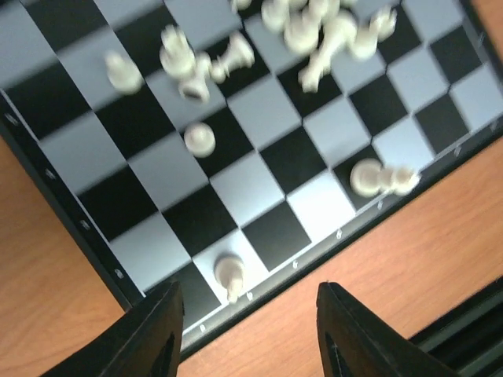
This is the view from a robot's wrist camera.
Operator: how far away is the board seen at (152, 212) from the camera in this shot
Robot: 16.7 centimetres from the camera.
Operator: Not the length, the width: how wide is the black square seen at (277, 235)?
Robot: About 3.0 centimetres.
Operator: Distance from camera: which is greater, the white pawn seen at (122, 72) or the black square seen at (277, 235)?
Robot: Looks like the black square.
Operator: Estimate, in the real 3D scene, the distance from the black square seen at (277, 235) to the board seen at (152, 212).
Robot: approx 7.0 centimetres
